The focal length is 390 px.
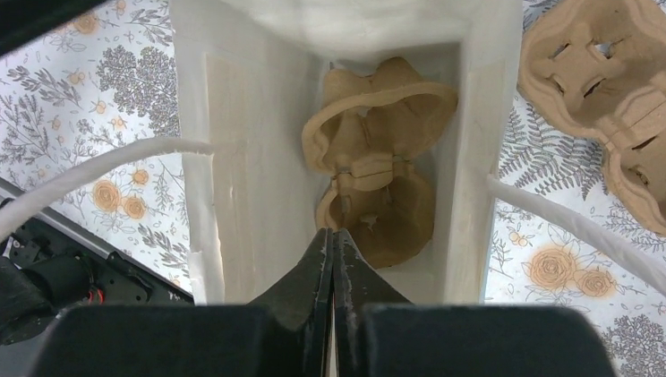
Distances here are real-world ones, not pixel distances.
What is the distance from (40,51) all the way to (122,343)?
1.865ft

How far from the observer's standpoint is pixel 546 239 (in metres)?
0.374

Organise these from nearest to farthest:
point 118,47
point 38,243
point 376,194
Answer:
point 376,194, point 118,47, point 38,243

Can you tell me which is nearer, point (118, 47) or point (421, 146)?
point (421, 146)

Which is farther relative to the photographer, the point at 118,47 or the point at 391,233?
the point at 118,47

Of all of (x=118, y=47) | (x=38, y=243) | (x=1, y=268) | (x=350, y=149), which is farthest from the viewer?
(x=38, y=243)

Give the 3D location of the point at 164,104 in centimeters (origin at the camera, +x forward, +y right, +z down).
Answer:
(43.5, -19.0, -9.5)

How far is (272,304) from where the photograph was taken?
0.077m

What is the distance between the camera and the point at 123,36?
432mm

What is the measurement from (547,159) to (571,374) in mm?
382

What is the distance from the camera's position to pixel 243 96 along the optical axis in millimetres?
194

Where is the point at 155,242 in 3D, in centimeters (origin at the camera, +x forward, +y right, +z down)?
(46.7, -21.4, 6.5)

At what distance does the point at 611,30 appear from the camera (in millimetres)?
308

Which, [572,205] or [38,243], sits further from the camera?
[38,243]

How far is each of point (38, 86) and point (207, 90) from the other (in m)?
0.439

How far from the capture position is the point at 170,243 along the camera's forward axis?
463 millimetres

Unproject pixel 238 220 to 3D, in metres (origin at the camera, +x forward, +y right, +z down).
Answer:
(0.196, -0.048, 0.016)

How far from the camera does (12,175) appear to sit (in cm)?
49.6

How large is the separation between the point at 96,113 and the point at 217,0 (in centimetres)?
37.2

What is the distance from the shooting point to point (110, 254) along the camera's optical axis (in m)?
0.482

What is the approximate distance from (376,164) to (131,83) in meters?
0.312

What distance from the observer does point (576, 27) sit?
12.64 inches

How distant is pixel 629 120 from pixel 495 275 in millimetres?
182
